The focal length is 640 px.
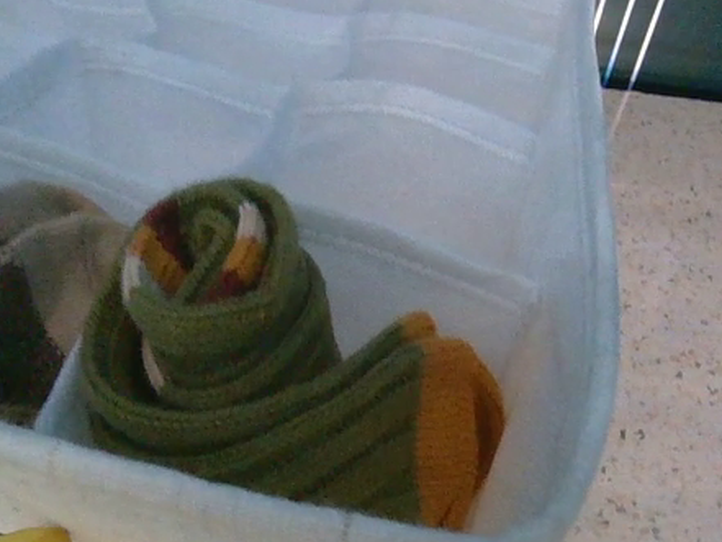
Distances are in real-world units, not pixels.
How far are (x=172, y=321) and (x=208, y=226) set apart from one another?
24 mm

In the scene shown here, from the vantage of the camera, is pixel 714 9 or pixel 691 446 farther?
pixel 714 9

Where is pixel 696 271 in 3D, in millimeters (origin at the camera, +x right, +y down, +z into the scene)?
(152, 0, 284)

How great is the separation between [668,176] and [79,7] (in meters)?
0.291

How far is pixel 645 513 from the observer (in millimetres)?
188

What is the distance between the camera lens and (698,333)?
0.828 ft

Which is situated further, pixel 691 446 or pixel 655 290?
pixel 655 290

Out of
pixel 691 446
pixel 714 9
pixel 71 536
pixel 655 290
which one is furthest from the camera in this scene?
pixel 714 9

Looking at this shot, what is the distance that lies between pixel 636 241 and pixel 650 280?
28mm

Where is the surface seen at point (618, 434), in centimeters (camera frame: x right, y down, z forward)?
(8.8, 5.6, 21.1)

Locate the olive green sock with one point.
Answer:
(256, 367)

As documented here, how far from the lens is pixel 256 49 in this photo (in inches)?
8.50

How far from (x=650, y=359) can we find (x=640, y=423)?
0.111ft

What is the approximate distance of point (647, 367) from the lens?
0.774 ft

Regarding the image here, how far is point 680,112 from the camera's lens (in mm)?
408

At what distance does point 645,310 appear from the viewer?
0.856 feet

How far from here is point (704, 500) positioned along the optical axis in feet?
0.632

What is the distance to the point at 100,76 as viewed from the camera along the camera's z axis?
0.194 metres
